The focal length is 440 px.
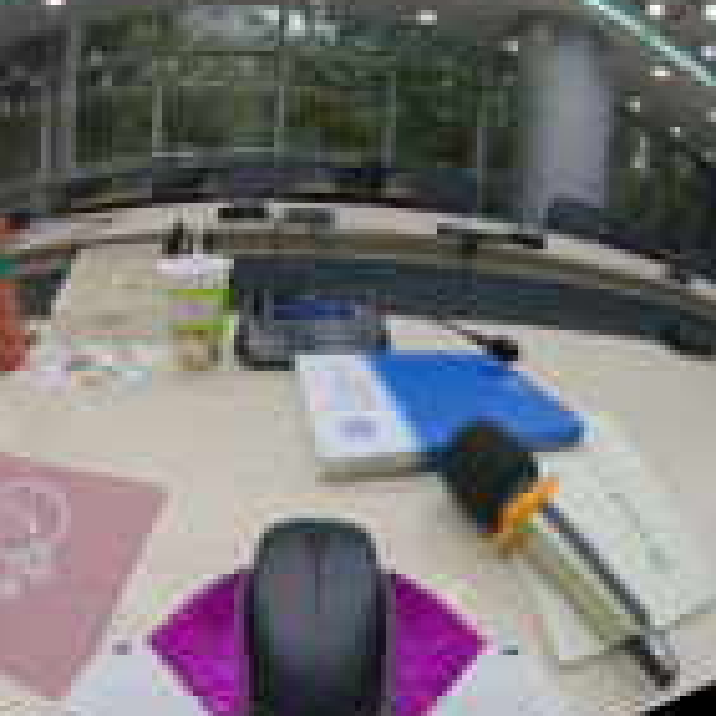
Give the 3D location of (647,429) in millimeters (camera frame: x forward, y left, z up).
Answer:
(520, -410, -85)

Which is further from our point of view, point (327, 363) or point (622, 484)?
point (327, 363)

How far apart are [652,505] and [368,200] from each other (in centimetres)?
279.0

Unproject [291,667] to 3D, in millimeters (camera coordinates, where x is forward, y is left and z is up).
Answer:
(104, 17, -89)

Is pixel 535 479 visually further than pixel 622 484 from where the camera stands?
No

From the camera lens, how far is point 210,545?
0.296m

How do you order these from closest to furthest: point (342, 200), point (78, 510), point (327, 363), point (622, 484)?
point (78, 510) < point (622, 484) < point (327, 363) < point (342, 200)

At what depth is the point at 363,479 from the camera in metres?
0.384

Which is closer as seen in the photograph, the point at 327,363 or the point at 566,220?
the point at 327,363

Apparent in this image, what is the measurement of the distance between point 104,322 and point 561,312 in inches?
138.01

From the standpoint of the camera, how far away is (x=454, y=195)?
10.228 feet

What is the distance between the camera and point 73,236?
1514 millimetres

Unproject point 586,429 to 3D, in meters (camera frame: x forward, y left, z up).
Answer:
(0.470, -0.271, -0.075)

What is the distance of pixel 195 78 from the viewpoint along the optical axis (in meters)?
4.068

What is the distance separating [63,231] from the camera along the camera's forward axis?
1671 millimetres

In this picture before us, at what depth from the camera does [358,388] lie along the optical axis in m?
0.483

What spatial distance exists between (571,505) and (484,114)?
5872 mm

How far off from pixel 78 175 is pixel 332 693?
562.8cm

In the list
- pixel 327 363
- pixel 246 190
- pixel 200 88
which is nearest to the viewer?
pixel 327 363

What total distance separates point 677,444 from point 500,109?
5791 mm

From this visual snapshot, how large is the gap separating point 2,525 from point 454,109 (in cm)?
592.9

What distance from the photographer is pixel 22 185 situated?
379.1 centimetres

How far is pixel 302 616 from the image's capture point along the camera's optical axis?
0.117 m
